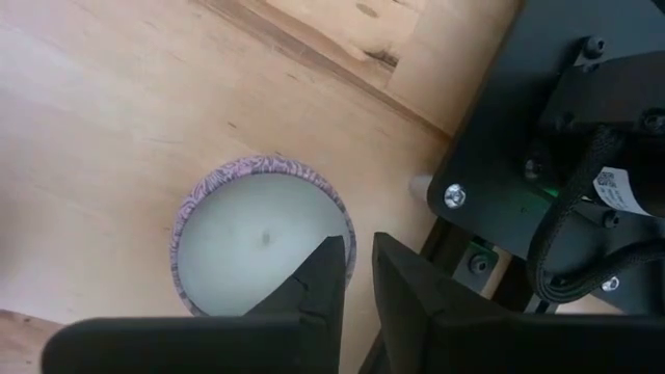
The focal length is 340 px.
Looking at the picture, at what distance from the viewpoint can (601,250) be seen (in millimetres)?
160

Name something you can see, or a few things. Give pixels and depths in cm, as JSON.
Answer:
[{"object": "white candle", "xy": [259, 244], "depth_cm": 11.8}]

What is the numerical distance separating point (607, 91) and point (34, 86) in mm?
189

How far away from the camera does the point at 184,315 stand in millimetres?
139

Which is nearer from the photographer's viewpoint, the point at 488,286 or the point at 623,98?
the point at 623,98

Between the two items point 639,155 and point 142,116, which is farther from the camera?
point 142,116

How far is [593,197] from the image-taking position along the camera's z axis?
0.127 metres

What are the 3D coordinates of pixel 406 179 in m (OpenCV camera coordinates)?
(0.035, -0.005, 0.155)

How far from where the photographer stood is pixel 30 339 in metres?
0.126

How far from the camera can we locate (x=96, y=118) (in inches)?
4.70

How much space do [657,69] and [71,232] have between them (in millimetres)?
199

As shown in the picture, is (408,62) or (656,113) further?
(408,62)

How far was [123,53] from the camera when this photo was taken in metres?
0.118

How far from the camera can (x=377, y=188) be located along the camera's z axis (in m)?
0.152

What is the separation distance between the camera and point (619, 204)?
0.118 meters

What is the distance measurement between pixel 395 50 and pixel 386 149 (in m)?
0.042

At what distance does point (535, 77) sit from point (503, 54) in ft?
0.057

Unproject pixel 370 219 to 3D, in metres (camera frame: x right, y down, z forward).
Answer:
(0.019, 0.014, 0.154)
